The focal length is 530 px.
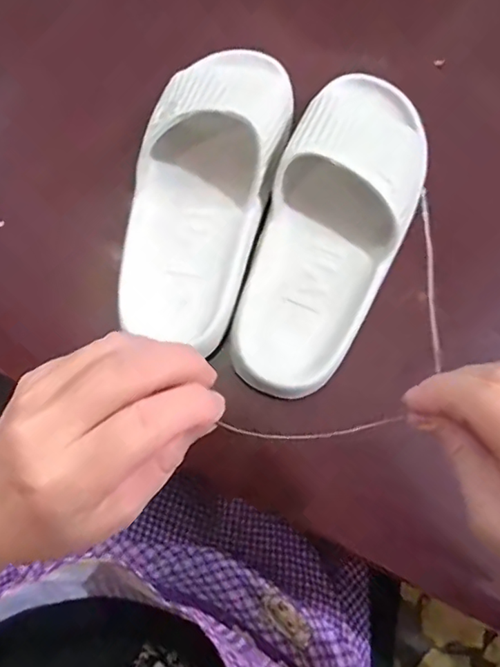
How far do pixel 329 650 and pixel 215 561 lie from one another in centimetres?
13.1

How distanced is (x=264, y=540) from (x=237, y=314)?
11.31 inches

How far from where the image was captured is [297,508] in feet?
1.854

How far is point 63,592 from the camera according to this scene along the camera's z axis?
1.078 feet

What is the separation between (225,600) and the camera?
468 millimetres

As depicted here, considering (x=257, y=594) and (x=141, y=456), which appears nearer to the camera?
(x=141, y=456)

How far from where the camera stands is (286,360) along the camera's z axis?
391 millimetres

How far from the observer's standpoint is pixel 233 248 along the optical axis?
0.397m

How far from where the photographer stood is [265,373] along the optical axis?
1.274 ft

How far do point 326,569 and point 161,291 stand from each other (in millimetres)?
335

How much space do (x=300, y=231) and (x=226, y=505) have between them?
12.60 inches

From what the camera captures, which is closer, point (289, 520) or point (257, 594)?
point (257, 594)

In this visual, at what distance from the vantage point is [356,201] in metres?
0.430

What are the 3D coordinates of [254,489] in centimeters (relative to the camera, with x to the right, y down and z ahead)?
(0.5, 17.0, 58.1)

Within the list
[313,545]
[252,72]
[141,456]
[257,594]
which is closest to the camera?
[141,456]

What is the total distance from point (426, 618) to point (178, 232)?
3.237 feet

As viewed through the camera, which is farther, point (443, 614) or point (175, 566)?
point (443, 614)

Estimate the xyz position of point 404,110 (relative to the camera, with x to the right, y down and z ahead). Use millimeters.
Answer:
(126, -183, 437)

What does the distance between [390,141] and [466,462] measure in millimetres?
275

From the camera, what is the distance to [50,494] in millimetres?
189

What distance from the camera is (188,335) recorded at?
379 millimetres

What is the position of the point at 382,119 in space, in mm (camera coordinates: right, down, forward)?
(105, -169, 420)

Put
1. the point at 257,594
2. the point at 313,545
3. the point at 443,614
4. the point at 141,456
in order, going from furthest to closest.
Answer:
the point at 443,614
the point at 313,545
the point at 257,594
the point at 141,456
